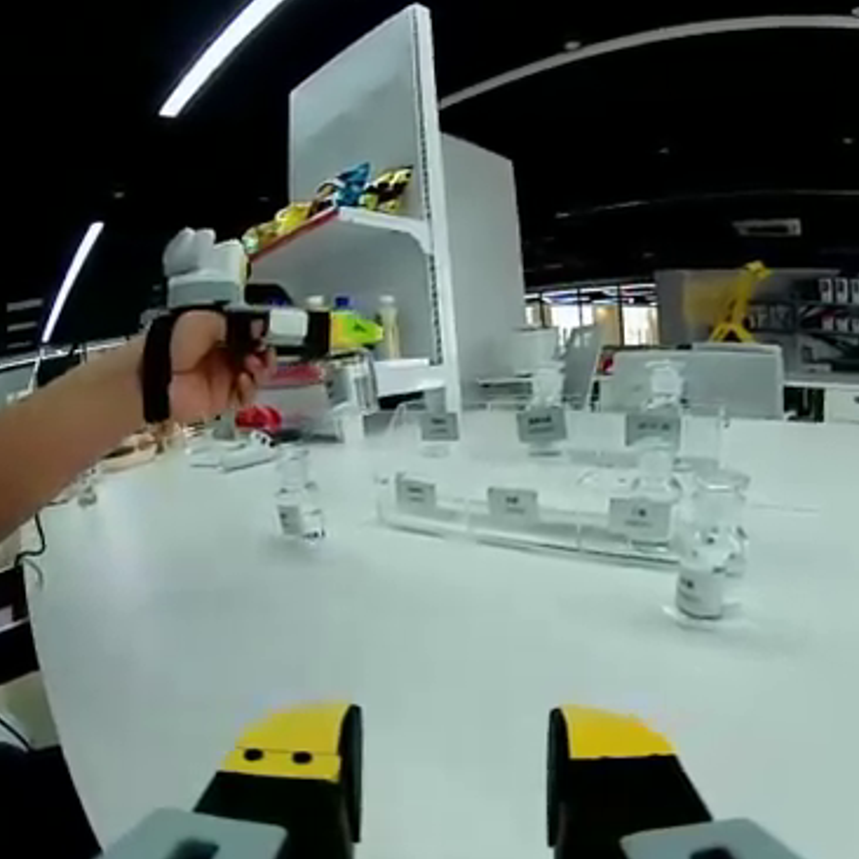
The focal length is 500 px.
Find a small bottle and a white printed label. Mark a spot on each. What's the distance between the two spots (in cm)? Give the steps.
Small bottle: pixel (296, 503), depth ≈ 46.7 cm
White printed label: pixel (505, 503), depth ≈ 43.3 cm
Difference in the image plane ≈ 20.0 cm
Depth difference = 46.7 - 43.3 = 3.4 cm
Total distance = √(difference in the image plane² + depth difference²) = √(20.0² + 3.4²) = 20.3 cm
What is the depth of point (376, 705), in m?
0.234
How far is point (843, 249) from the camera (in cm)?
389.4
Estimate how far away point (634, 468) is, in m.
0.395
